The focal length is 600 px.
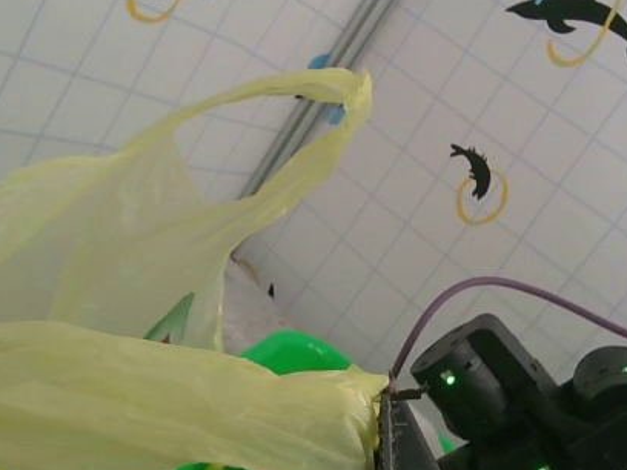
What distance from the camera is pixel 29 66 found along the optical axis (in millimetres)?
576

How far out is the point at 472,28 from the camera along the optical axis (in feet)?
2.651

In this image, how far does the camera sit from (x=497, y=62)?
2.598ft

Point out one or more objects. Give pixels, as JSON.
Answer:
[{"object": "film", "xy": [103, 401]}]

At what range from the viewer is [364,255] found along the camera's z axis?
89.3 cm

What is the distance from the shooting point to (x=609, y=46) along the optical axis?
721 millimetres

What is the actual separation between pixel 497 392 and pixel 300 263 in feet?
1.906

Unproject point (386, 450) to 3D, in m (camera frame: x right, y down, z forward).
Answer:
(0.009, 0.026, 0.073)

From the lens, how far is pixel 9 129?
23.86 inches

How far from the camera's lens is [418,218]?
2.792 feet

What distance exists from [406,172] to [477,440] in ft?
1.673

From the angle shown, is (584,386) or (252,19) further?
(252,19)

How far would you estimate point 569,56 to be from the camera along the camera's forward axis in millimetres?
745

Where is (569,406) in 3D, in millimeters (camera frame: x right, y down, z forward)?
(164, 110, 376)

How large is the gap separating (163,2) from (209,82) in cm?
13.7

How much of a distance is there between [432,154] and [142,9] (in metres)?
0.423

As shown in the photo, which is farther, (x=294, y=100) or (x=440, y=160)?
(x=294, y=100)

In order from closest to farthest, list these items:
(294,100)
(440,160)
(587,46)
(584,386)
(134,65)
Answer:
(584,386) → (134,65) → (587,46) → (440,160) → (294,100)
